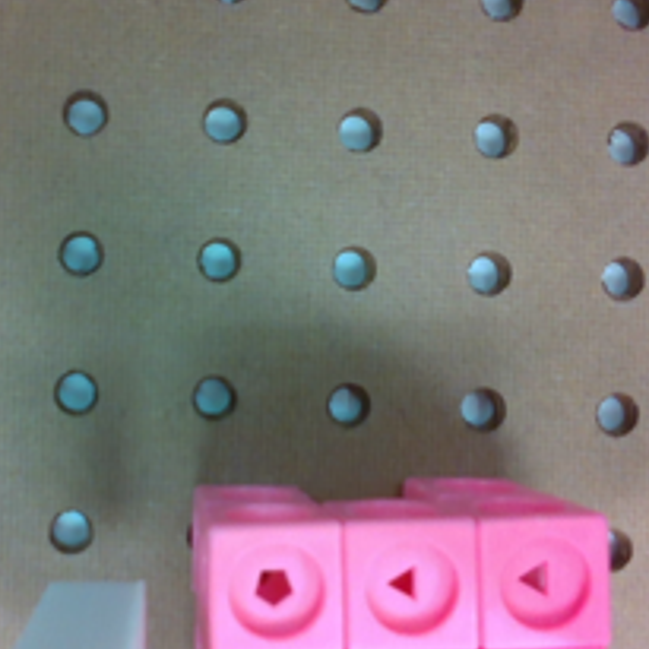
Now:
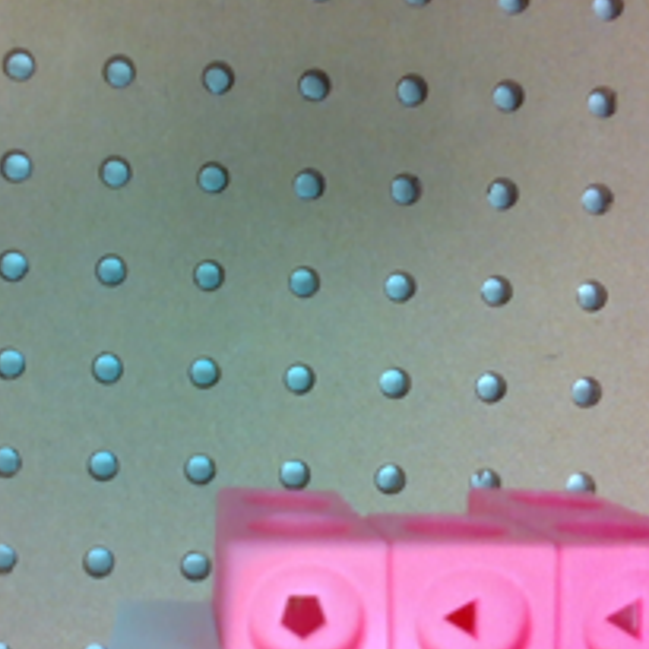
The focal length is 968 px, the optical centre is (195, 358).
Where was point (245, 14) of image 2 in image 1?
out of view
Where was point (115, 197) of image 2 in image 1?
[85, 150]
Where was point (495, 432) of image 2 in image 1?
[623, 477]
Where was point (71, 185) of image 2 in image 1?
[22, 132]
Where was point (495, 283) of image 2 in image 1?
[620, 268]
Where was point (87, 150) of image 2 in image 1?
[44, 82]
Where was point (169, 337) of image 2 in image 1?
[164, 347]
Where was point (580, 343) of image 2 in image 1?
out of view
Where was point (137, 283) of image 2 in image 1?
[118, 271]
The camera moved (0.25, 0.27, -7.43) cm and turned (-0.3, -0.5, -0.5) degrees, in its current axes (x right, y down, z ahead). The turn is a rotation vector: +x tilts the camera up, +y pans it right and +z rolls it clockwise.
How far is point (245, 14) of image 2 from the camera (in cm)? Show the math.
Match in image 1: out of view, so can't triangulate
Estimated depth ≈ 25.1 cm
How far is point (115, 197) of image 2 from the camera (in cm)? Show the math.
Match in image 1: (85, 150)
Lens distortion: small
Without the rotation = (85, 150) rotated by (0.3, 0.5, 0.5) degrees = (95, 144)
Parallax in y = 144 - 197 = -53 px
Pixels from centre = 144 - 358 = -214 px
Depth = (focal length · move down - pixels from centre · move ahead) / parallax = (968 · 0.27 - (-214) · (-7.43)) / (-53) = (261.36 - 1590.02) / (-53) = -1328.66 / (-53) = 25.1 cm
